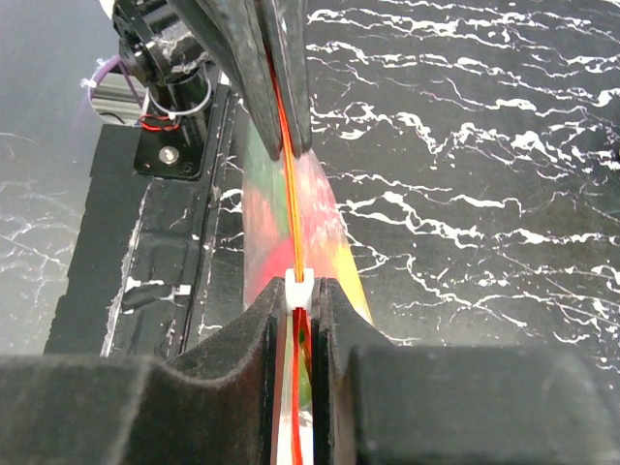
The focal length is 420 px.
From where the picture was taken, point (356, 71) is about 20.1 inches away.
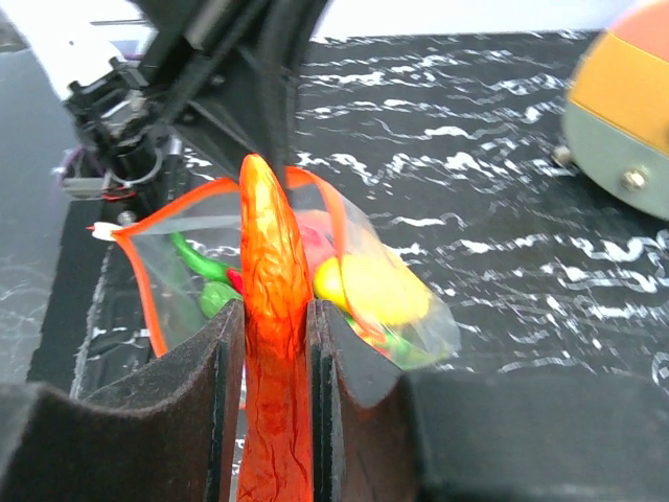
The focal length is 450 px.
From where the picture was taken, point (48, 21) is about 15.4 inches away.
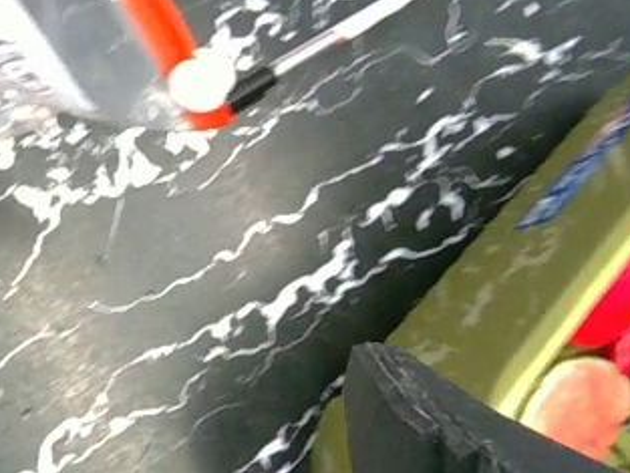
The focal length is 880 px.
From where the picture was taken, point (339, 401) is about 17.0 inches away.
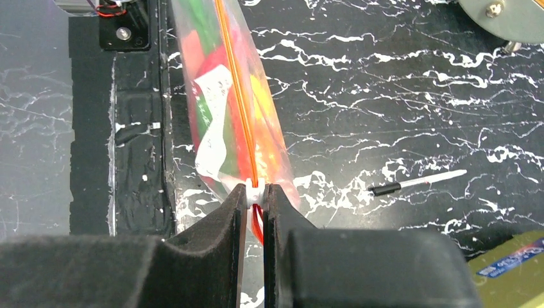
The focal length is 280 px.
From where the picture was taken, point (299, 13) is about 17.7 inches away.
